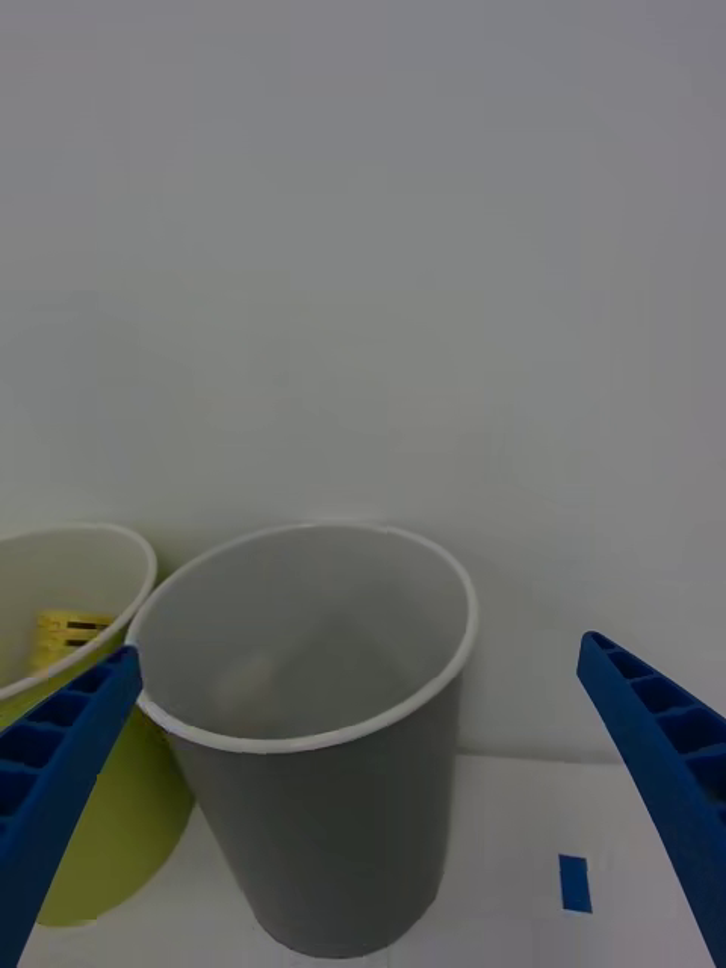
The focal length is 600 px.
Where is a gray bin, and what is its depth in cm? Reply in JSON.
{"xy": [325, 757], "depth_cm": 27.2}
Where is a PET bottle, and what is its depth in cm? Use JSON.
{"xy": [62, 626], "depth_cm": 46.9}
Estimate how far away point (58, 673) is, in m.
0.326
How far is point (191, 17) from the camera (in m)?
0.328
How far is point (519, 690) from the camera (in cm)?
48.9
